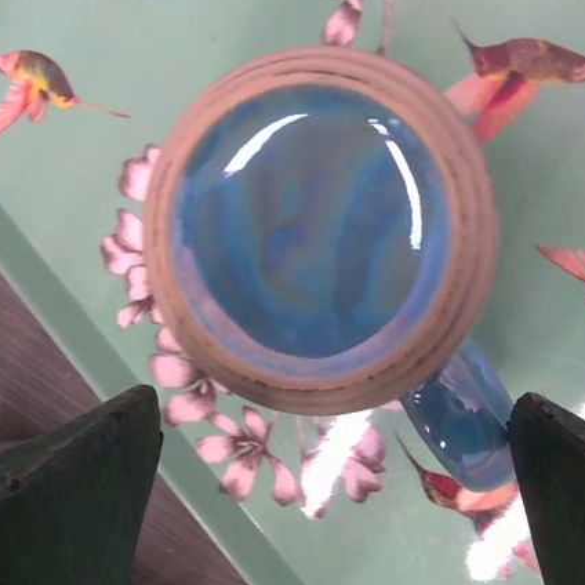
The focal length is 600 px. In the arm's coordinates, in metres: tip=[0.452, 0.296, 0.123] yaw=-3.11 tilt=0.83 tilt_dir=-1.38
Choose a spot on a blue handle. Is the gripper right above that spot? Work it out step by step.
Blue handle: pixel (460, 406)
Going straight down, the gripper lands at: (332, 403)
Offset right in the picture ~ 0.032 m
Offset up in the picture ~ -0.001 m
Picture right, in the arm's axes = (cos(yaw), sin(yaw)) = (cos(-3.11), sin(-3.11)) = (-1.000, -0.032)
Picture up, in the arm's axes = (-sin(yaw), cos(yaw)) = (0.032, -1.000)
Move = offset right * picture right + offset up * picture up = 0.032 * (-1.000, -0.032) + (-0.001) * (0.032, -1.000) = (-0.032, 0.000) m
Goal = tip + move = (0.452, 0.296) + (-0.032, 0.000) = (0.420, 0.296) m
Length of the move = sqrt((-0.032)**2 + 0.000**2) = 0.032 m
Lined up (within 0.02 m)? 0.032 >= 0.02, so no
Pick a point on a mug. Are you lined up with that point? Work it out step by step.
Mug: pixel (320, 214)
Going straight down, the gripper lands at: (332, 403)
Offset right in the picture ~ 0.002 m
Offset up in the picture ~ 0.044 m
Picture right, in the arm's axes = (cos(yaw), sin(yaw)) = (cos(-3.11), sin(-3.11)) = (-1.000, -0.032)
Picture up, in the arm's axes = (-sin(yaw), cos(yaw)) = (0.032, -1.000)
Move = offset right * picture right + offset up * picture up = 0.002 * (-1.000, -0.032) + 0.044 * (0.032, -1.000) = (-0.001, -0.044) m
Goal = tip + move = (0.452, 0.296) + (-0.001, -0.044) = (0.451, 0.252) m
Length of the move = sqrt((-0.001)**2 + (-0.044)**2) = 0.044 m
Lined up (within 0.02 m)? 0.044 >= 0.02, so no
